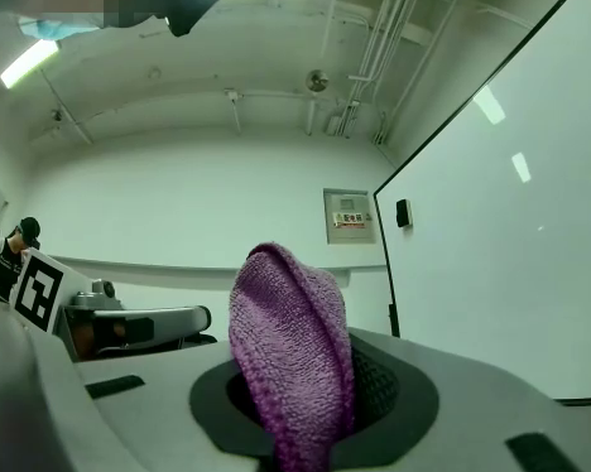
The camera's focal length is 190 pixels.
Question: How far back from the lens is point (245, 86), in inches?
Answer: 66.5 in

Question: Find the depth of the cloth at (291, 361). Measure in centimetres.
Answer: 6.4 cm

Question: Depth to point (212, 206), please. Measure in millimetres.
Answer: 1633 mm

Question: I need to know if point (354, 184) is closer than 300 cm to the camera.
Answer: yes

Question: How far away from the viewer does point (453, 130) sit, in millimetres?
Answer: 464 mm

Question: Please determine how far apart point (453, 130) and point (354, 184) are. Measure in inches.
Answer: 52.7 in

